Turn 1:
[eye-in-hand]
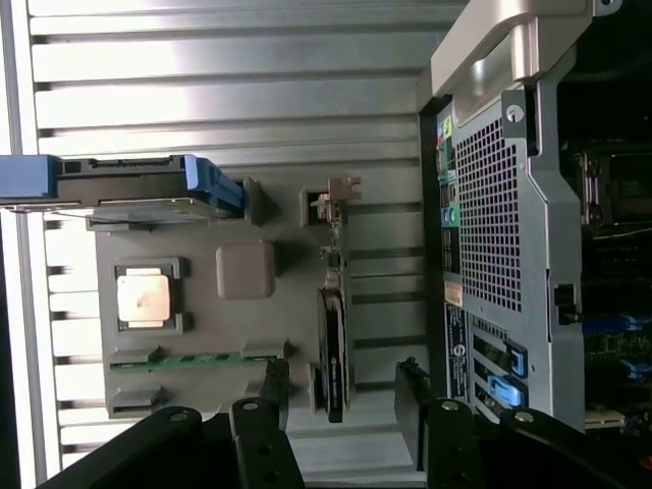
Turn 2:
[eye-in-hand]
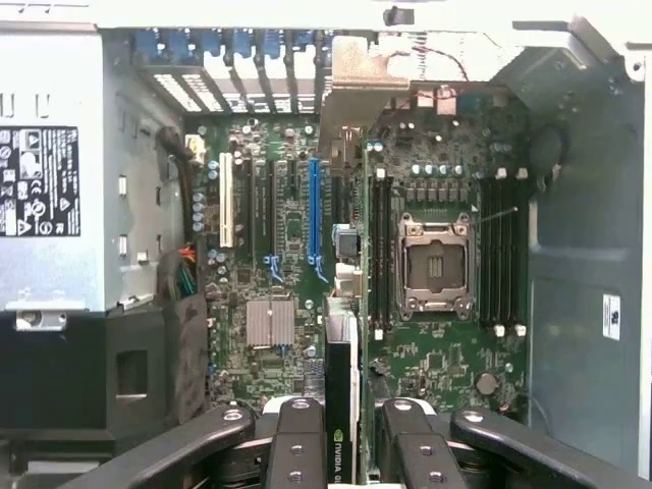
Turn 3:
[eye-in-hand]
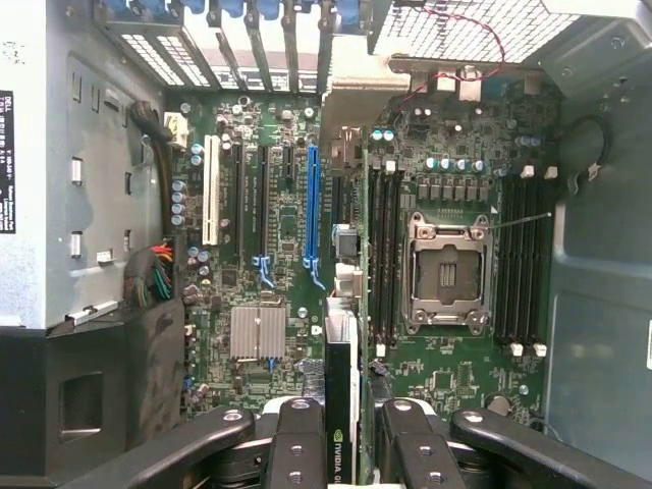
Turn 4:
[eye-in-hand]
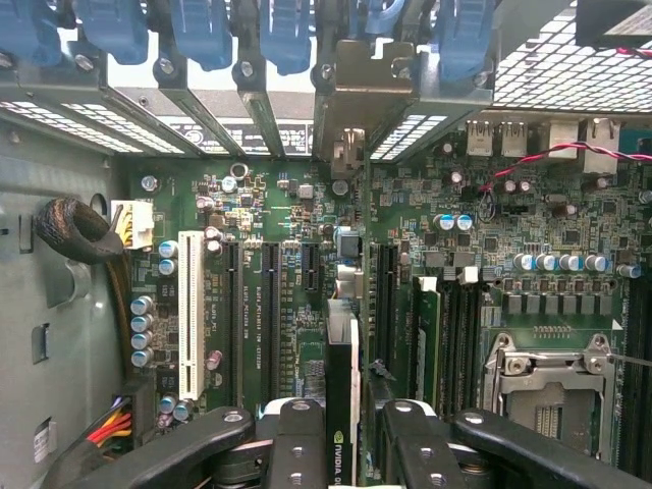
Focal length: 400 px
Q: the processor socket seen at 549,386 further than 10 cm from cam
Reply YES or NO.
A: YES
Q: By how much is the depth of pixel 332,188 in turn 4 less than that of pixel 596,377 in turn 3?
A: 7.4 cm
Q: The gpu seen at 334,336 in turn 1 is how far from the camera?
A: 27.4 cm
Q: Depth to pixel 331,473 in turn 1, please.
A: 36.0 cm
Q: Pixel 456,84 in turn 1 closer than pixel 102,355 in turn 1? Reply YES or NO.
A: YES
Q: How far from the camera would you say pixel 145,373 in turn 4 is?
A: 21.2 cm
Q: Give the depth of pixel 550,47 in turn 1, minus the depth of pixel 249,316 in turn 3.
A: -14.1 cm
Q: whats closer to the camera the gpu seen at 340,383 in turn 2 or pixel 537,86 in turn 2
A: the gpu seen at 340,383 in turn 2
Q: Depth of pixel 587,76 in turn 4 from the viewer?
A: 13.9 cm
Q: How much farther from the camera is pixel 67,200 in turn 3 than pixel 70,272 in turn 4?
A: 3.2 cm
